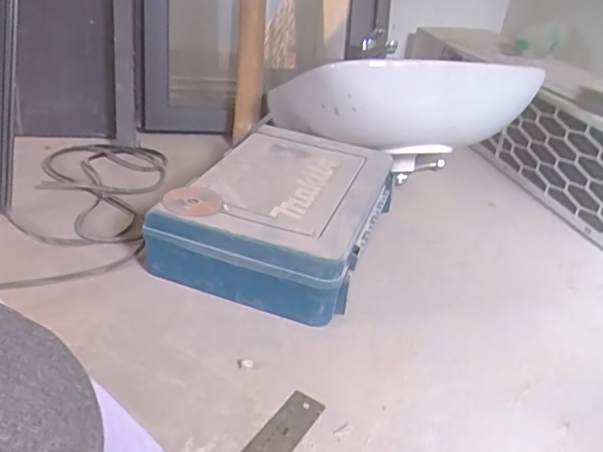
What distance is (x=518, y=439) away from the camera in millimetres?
687

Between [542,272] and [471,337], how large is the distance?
0.274 m

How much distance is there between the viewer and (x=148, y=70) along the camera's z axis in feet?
3.904

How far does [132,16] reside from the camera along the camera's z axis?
111.8 centimetres

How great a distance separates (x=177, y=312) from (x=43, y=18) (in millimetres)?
719

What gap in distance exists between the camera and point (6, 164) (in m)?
0.938

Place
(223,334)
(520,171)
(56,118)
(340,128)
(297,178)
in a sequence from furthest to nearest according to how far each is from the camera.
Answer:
1. (520,171)
2. (56,118)
3. (340,128)
4. (297,178)
5. (223,334)

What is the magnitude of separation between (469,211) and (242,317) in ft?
2.004

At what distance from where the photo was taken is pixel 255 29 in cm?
113.4

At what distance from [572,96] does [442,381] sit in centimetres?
83.9

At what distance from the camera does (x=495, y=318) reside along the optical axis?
2.941 feet

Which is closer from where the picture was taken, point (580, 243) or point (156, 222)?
point (156, 222)

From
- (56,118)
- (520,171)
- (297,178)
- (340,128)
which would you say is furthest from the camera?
(520,171)

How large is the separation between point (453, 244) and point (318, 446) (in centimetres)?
55.6

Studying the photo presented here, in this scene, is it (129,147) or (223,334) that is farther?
(129,147)

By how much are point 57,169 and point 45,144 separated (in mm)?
126

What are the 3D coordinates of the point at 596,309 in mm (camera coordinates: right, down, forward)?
(484, 137, 970)

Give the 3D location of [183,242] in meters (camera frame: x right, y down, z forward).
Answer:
(-0.168, 0.024, 0.808)

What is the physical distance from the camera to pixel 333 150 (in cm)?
109.8

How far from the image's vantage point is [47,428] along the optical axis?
181 millimetres

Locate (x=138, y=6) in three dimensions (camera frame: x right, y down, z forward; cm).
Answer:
(-31.9, -42.9, 110.7)

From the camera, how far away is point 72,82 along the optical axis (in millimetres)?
1179

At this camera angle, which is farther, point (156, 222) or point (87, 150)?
point (87, 150)
